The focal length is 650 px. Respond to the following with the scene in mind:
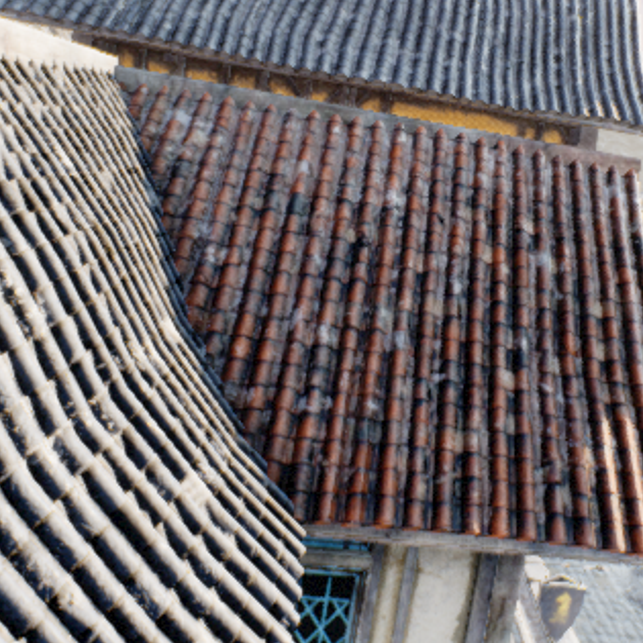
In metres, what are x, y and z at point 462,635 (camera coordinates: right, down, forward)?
(1.18, 2.46, 5.71)

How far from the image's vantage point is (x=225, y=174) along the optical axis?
20.3 ft

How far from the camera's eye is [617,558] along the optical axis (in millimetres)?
5073

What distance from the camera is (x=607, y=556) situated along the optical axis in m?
5.08

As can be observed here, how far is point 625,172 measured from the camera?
651 cm

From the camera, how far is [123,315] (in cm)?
440

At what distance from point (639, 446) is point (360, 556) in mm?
2420

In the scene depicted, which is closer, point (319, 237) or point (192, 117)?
point (319, 237)

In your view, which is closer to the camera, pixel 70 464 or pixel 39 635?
pixel 39 635

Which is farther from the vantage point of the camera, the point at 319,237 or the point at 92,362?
the point at 319,237

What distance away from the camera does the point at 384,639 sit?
574cm

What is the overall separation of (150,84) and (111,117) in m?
0.97

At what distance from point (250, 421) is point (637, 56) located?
9.14 metres

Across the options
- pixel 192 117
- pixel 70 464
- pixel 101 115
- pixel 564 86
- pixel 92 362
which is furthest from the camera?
pixel 564 86

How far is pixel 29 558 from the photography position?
113 inches

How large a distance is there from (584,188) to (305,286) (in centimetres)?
313

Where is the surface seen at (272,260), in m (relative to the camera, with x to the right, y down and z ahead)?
(-0.40, -0.57, 5.92)

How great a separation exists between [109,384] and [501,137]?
177 inches

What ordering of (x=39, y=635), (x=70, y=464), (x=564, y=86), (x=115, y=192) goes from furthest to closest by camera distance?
(x=564, y=86) > (x=115, y=192) > (x=70, y=464) > (x=39, y=635)

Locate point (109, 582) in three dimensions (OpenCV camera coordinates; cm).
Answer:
(-81, 100, 310)

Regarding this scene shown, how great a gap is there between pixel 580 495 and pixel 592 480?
7.6 inches

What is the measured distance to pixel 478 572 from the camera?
18.1 ft

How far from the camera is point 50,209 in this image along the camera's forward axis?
13.7 feet
